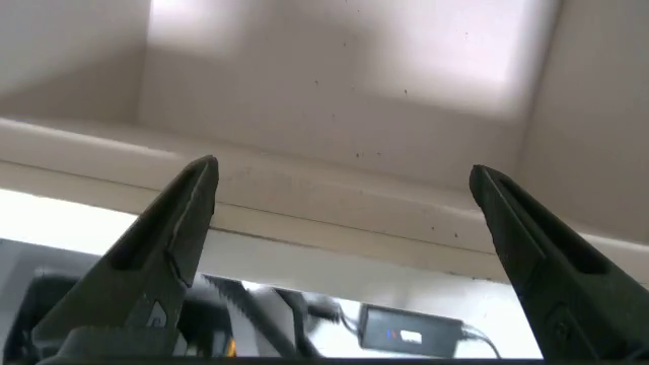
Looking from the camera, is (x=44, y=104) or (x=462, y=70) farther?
(x=462, y=70)

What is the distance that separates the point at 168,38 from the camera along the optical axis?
0.265 m

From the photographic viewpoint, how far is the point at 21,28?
0.542ft

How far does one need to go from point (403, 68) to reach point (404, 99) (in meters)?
0.025

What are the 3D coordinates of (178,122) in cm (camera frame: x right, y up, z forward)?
(-12.0, 4.9, 27.5)

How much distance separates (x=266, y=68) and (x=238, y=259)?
0.192 meters

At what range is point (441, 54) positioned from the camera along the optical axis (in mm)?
269

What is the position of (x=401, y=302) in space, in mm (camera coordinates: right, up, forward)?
(30, -48, 130)

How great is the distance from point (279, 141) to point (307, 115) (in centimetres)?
3.3

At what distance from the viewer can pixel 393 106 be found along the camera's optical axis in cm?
27.7

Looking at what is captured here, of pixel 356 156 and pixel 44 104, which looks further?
pixel 356 156

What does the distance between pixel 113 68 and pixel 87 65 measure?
0.023m

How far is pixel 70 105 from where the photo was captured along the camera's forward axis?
20.0 cm

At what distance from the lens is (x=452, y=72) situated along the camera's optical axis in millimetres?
272

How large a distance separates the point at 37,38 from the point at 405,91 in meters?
0.241

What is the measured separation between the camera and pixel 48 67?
7.16 inches

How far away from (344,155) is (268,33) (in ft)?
0.381

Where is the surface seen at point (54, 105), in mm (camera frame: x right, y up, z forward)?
(-155, 43, 189)

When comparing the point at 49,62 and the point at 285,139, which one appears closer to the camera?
the point at 49,62

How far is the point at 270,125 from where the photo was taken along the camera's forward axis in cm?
27.9

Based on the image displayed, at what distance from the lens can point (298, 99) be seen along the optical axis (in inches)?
10.84
